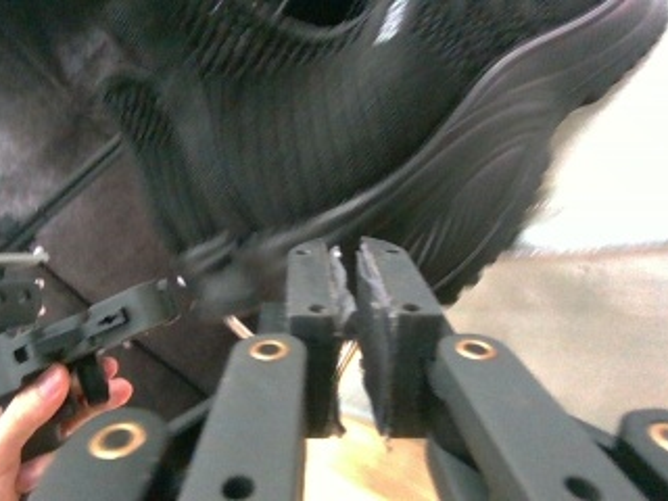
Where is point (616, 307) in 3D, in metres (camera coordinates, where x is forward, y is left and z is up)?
(0.335, -0.200, -0.041)

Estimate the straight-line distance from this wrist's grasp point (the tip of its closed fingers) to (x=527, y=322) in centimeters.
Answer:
31.1

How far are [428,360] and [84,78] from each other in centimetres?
138.1

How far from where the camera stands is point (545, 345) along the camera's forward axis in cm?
35.0

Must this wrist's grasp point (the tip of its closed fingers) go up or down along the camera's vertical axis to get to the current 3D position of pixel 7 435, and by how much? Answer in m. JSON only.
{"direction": "down", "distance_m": 0.084}

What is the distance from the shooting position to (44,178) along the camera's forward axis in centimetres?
111.0

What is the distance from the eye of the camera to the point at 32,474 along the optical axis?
224 millimetres

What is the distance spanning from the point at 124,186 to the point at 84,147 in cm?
14.2

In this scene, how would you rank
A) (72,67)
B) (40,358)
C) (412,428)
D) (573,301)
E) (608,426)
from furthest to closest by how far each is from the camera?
(72,67), (573,301), (608,426), (40,358), (412,428)

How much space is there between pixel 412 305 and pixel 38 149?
4.283 feet

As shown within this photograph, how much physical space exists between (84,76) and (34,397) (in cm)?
122.0

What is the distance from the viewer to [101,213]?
1.18 metres

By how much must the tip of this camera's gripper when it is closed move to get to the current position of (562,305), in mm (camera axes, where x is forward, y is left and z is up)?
(254, -177, -37)

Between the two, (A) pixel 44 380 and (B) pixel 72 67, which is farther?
(B) pixel 72 67

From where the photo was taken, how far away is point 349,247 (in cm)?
16.1

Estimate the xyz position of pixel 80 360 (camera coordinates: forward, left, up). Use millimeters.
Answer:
(245, 142, -61)

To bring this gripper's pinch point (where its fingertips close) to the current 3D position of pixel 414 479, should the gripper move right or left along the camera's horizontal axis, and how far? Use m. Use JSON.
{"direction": "right", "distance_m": 0.058}

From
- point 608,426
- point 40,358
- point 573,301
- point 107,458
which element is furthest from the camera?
point 573,301

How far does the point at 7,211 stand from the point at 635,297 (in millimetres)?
1251

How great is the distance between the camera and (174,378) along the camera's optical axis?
4.126 feet

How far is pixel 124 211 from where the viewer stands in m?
1.21

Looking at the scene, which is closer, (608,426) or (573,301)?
(608,426)

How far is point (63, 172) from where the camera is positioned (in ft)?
3.73

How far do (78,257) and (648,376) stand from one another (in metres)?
1.22

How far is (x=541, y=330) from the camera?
362 mm

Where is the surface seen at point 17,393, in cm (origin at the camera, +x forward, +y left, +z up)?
(21.5, 15.8, -7.1)

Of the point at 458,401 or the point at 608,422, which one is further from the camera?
the point at 608,422
